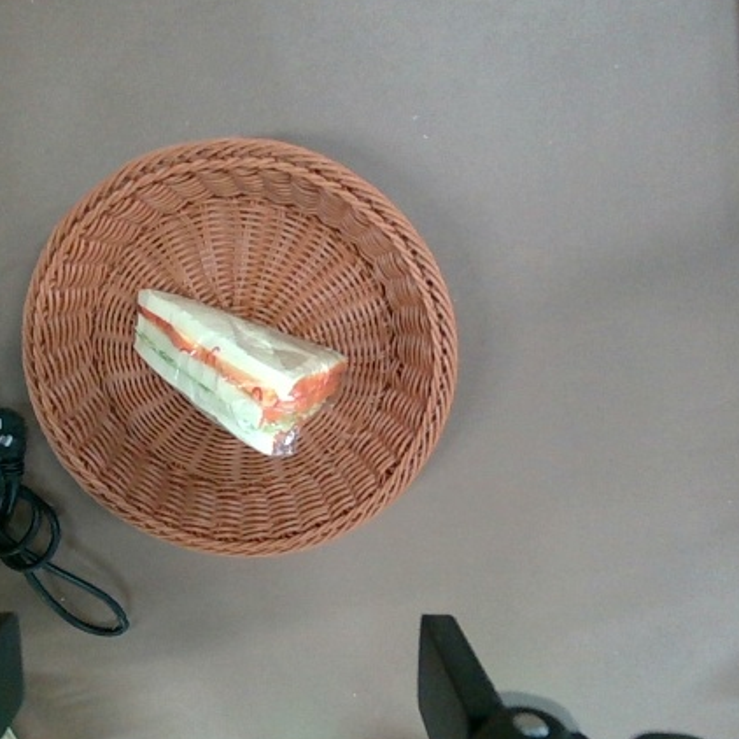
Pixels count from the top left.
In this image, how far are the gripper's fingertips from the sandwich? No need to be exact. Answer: 25 cm
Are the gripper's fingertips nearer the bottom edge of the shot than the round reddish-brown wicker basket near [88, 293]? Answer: yes
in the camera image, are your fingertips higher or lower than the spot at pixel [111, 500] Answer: lower
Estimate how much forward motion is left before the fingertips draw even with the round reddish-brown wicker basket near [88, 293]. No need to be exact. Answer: 33 cm
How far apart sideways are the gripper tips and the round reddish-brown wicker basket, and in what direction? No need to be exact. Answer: 12 cm to the left
